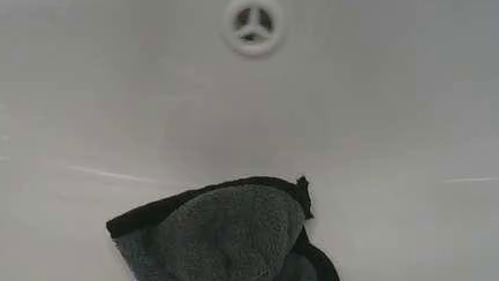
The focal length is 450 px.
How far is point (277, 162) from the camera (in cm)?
23.3
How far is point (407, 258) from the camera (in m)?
0.214
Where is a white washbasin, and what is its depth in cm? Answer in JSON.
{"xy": [50, 70], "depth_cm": 23.7}
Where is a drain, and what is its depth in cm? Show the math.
Location: (252, 22)
Opposite edges: (224, 25), (282, 25)
Apparent span = 282 - 224 = 58 px
True span ≈ 2.7 cm
Depth = focal length * true span / apparent span = 450 * 2.7 / 58 = 20.9 cm
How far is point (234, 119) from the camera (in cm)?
23.0
